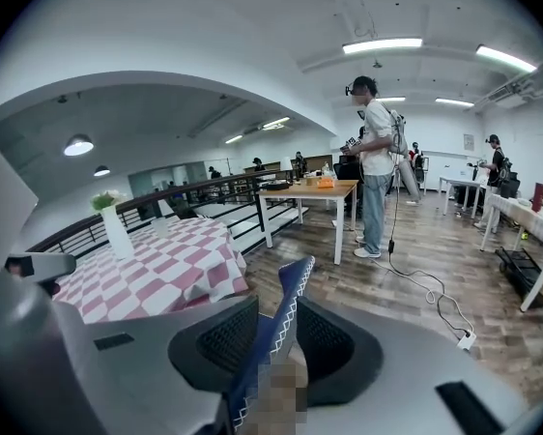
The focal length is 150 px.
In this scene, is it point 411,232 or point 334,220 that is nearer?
point 411,232

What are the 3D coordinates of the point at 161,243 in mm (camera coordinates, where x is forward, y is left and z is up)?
(598, 521, -117)

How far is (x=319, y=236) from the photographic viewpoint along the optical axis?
6.698 feet

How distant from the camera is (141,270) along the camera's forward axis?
38.9 centimetres

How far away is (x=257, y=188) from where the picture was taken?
2058mm

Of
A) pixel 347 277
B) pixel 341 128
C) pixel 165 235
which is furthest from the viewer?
pixel 341 128

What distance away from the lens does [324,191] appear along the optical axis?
1.271 metres

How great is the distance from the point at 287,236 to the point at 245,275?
0.969 metres

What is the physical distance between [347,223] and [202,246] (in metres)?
2.361

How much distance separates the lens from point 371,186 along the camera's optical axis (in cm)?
119.9

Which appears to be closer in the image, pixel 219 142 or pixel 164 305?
pixel 164 305

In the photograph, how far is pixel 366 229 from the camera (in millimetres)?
1369

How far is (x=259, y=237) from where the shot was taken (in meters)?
2.080

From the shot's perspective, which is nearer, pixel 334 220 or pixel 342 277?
pixel 342 277

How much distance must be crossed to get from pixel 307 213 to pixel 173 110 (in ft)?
15.420

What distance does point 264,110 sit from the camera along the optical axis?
14.690ft

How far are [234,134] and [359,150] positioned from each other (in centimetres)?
605.1

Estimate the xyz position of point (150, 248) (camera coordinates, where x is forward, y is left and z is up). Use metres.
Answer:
(0.549, 0.552, -0.137)

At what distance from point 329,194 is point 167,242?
47.64 inches

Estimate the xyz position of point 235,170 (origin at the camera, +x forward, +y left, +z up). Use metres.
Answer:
(6.072, 1.555, 2.015)

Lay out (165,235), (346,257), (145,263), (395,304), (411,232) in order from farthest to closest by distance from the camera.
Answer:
1. (411,232)
2. (346,257)
3. (395,304)
4. (165,235)
5. (145,263)

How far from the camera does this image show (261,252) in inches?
72.67

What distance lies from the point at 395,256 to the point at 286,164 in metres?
1.712
